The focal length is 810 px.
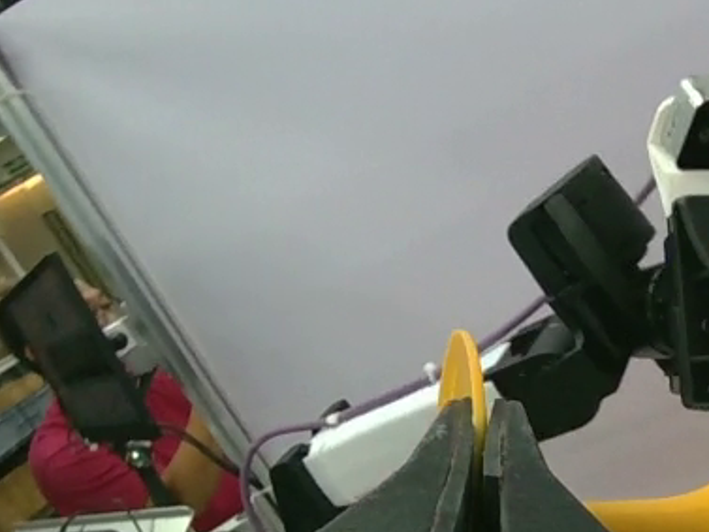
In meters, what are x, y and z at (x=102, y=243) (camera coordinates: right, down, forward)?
(-0.267, -0.023, 0.959)

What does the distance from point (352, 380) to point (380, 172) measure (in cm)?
24.8

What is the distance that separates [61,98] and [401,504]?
3.042 feet

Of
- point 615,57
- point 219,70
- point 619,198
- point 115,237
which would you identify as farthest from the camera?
point 115,237

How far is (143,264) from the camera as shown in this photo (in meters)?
0.977

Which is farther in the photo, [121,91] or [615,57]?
[121,91]

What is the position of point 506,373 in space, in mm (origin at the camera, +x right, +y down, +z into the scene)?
(96, 67, 499)

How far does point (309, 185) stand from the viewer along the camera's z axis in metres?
0.901

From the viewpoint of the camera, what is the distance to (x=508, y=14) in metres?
0.798

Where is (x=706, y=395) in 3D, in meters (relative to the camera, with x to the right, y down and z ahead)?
(0.161, 0.059, 0.346)

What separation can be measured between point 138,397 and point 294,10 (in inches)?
16.31

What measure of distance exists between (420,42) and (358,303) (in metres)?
0.291

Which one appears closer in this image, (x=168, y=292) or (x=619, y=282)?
(x=619, y=282)

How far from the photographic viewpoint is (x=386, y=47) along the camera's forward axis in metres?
0.838

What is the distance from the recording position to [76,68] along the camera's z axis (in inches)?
36.60

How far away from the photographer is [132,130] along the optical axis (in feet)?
3.064

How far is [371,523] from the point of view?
8.8cm

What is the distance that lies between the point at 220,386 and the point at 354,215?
10.72 inches

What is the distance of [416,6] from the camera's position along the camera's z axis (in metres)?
0.819

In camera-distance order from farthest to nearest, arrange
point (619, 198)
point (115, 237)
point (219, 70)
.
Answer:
point (115, 237), point (219, 70), point (619, 198)

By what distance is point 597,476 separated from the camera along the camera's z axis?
91.7cm

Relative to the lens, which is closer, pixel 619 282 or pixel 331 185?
pixel 619 282

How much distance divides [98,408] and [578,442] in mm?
529
